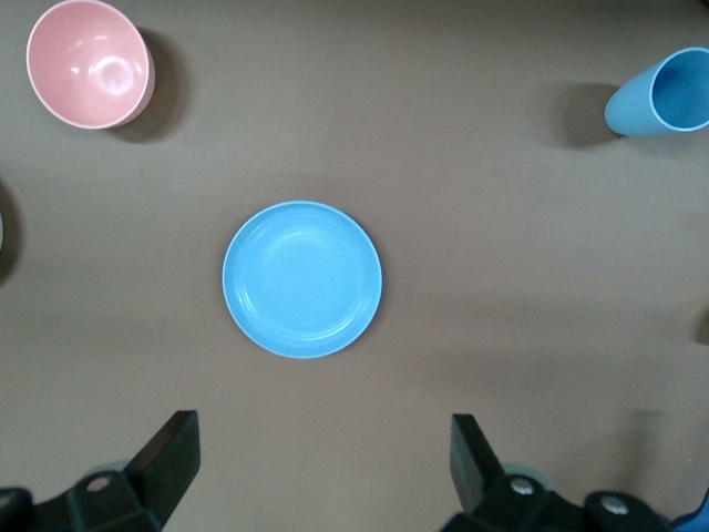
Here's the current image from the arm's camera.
[INFO] required lateral move for the blue plate near <301, 279>: left
[INFO] the blue plate near <301, 279> approach depth from fingertips: 39 cm
